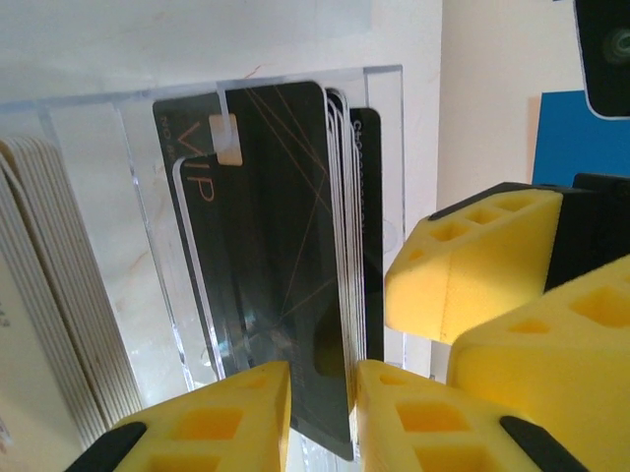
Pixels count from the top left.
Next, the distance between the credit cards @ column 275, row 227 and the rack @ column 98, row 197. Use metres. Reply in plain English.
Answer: Somewhere around 0.084 meters.
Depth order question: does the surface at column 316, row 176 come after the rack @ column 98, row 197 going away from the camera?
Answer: nope
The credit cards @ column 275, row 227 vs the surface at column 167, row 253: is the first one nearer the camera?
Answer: yep
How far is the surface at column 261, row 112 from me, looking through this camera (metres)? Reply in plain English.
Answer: The camera is 0.076 meters from the surface at column 261, row 112.
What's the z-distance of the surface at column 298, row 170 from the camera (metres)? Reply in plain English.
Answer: Around 0.075 meters.
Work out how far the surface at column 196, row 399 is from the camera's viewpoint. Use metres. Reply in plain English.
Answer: It's about 0.071 meters away.
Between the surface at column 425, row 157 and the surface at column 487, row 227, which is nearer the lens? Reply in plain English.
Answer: The surface at column 487, row 227 is nearer.
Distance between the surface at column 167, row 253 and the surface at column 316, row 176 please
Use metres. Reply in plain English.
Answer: roughly 0.111 meters
